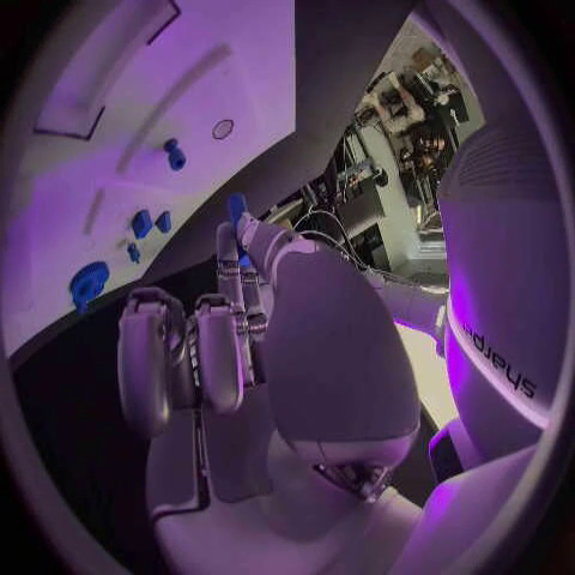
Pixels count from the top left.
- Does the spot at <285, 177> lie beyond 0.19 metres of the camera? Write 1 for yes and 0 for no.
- 1
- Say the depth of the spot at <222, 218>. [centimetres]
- The camera is 35.6 centimetres from the spot at <222, 218>.
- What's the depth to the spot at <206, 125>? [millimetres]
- Its depth is about 100 millimetres.
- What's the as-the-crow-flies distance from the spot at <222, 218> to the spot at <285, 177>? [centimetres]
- That's roughly 18.3 centimetres.
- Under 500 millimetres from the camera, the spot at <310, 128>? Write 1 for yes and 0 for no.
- 1
